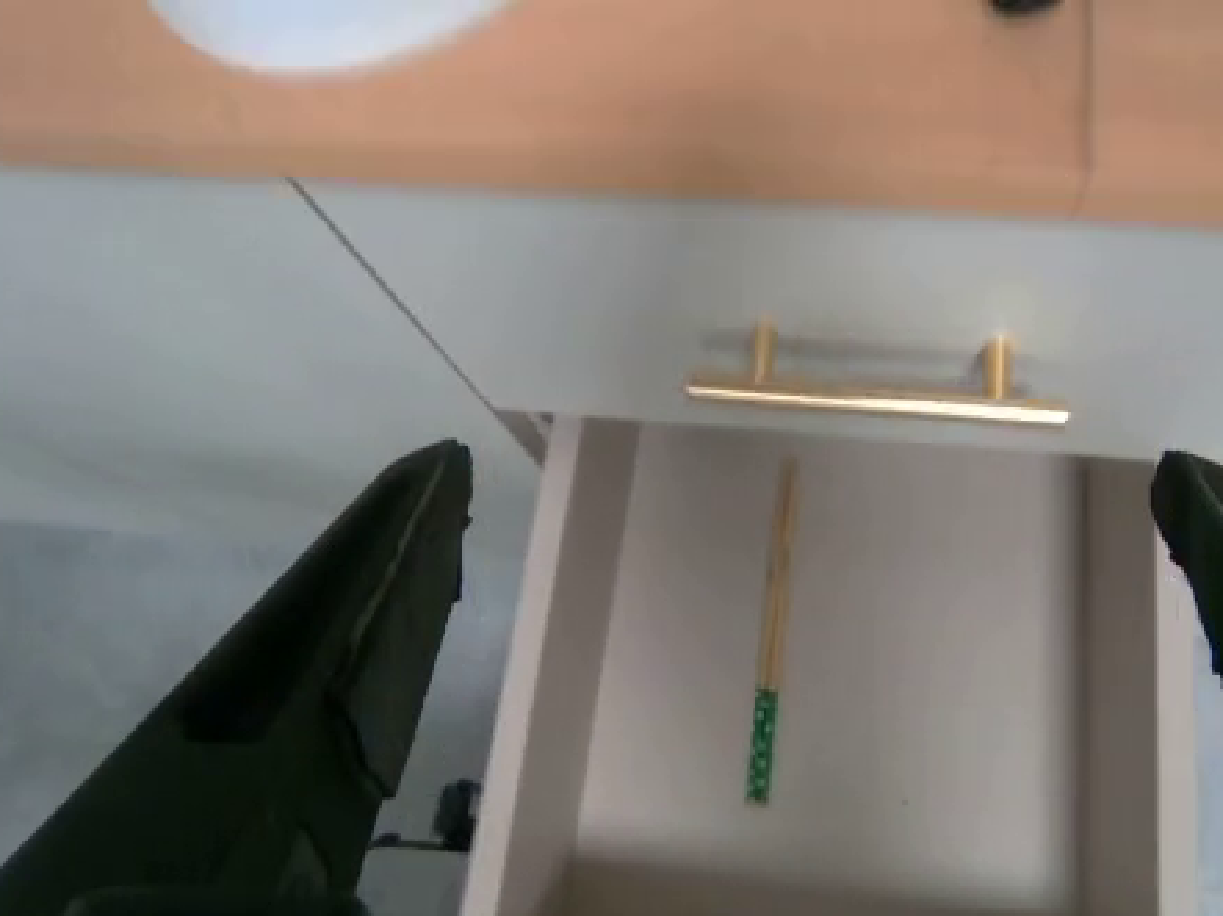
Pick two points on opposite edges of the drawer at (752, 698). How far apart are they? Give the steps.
Real span ≈ 34.6 cm
Opposite edges: (504, 694), (1187, 707)
Span in the image = √((1187 - 504)² + (707 - 694)²) = 683 px
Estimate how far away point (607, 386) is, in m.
0.458
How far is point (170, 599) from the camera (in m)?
1.084
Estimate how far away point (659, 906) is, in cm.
56.2
